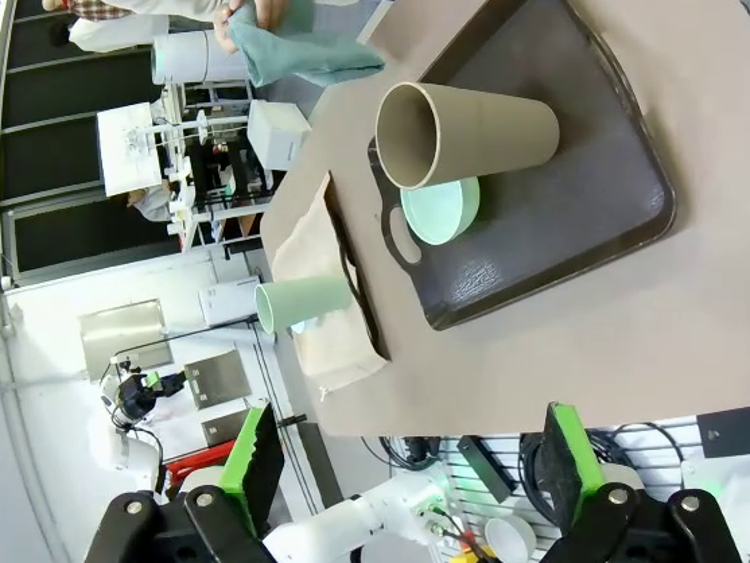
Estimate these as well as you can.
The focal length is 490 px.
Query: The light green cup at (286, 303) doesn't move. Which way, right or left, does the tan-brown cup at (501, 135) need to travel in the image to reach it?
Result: left
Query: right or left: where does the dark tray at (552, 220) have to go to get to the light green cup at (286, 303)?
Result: left
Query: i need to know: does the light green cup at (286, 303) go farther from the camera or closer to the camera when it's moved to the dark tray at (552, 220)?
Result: closer
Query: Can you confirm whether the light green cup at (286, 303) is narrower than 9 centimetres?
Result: yes
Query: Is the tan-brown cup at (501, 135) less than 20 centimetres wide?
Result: yes
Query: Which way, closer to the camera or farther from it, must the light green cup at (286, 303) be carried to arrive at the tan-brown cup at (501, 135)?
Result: closer
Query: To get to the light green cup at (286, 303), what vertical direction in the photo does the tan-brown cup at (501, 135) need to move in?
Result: down
